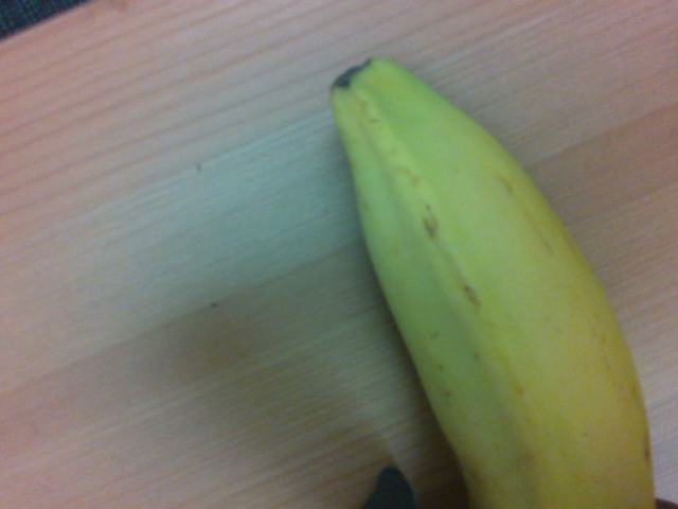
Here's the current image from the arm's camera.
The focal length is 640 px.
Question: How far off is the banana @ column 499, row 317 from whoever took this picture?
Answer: about 10.1cm

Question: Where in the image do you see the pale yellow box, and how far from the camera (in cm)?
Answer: not visible

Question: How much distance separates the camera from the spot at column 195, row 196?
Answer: about 13.0cm

